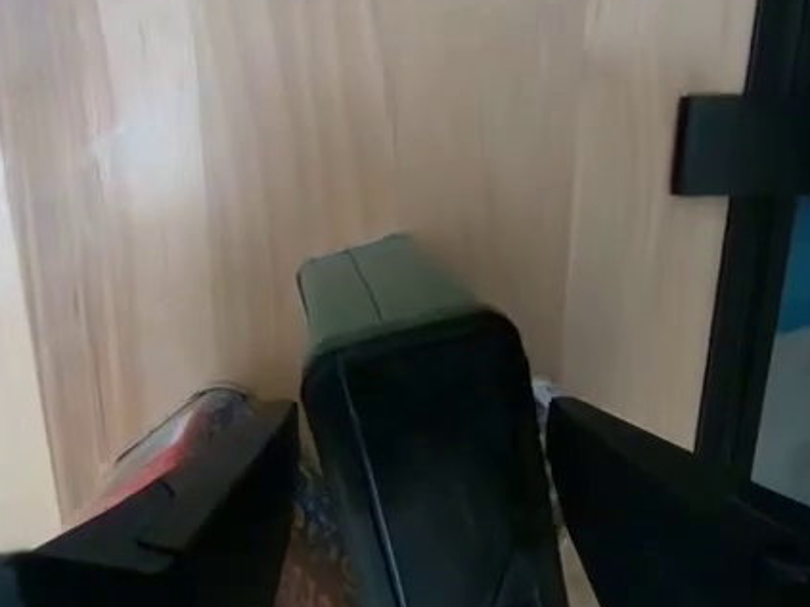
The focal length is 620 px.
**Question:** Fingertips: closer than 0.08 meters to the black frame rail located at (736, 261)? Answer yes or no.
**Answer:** no

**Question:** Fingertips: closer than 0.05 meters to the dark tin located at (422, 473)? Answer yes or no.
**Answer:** yes

